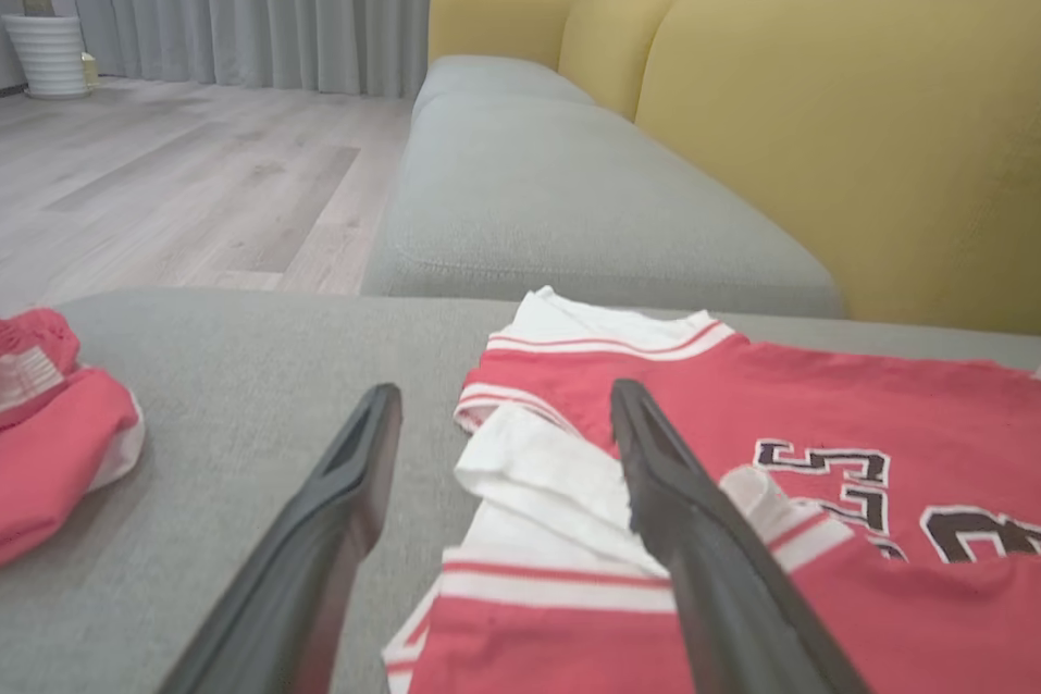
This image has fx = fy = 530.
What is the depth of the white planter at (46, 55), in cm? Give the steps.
Real size ≈ 28.2 cm
Edge pixels: (20, 59), (82, 51)
Size in the image = √((82 − 20)² + (59 − 51)²) = 63 px
Depth = focal length × real size / size in the image = 530 × 28.2 / 63 = 237.2 cm
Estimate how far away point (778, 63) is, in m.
0.846
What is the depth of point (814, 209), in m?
0.738
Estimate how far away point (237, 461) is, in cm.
24.0
